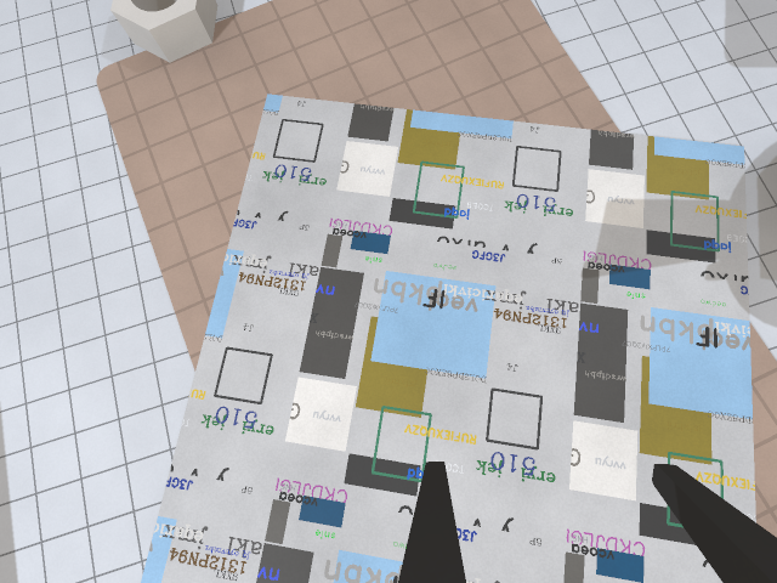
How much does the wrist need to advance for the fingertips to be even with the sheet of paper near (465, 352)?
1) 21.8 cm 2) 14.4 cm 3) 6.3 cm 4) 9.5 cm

4)

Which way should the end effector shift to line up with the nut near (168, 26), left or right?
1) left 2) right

1)

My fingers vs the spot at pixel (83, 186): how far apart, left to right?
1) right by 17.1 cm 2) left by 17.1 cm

2)

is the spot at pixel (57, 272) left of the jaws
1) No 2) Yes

2)

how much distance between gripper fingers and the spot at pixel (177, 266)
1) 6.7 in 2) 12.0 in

1)

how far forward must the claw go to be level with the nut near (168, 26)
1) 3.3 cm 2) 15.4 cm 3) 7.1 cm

2)

